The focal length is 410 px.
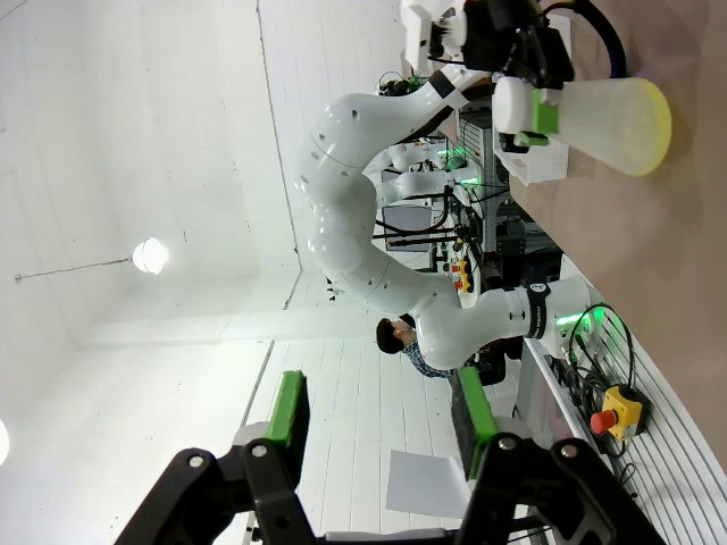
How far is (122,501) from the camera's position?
7.095ft

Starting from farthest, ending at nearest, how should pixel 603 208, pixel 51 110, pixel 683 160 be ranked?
pixel 51 110 > pixel 603 208 > pixel 683 160

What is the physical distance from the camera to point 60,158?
12.007 feet

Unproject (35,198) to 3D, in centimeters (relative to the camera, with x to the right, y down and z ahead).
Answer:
(-356.9, -87.8, 334.9)

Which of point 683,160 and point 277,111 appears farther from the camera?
point 277,111

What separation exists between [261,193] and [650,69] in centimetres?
467.1

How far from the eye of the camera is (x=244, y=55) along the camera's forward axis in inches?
153.38

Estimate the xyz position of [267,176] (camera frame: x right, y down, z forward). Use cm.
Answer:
(-114.4, -119.3, 457.2)

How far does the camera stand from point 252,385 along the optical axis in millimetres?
3303

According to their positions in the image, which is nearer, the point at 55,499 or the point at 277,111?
the point at 55,499

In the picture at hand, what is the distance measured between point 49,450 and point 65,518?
0.841 meters

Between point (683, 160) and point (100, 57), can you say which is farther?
point (100, 57)

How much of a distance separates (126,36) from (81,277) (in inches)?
115.08

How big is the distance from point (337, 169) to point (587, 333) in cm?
62.3

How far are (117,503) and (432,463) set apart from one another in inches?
88.94

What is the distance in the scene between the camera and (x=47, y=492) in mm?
2100

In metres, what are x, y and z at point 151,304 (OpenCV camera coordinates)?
(-2.692, 0.319, 4.672)

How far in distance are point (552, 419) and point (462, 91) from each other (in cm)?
81.4

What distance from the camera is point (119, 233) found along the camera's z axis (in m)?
4.757

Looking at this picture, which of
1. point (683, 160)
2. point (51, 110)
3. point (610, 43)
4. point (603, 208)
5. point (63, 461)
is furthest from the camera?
point (51, 110)

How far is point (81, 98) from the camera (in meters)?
3.833

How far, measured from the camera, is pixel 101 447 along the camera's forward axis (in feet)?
8.547

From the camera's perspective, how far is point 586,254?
57.5 centimetres
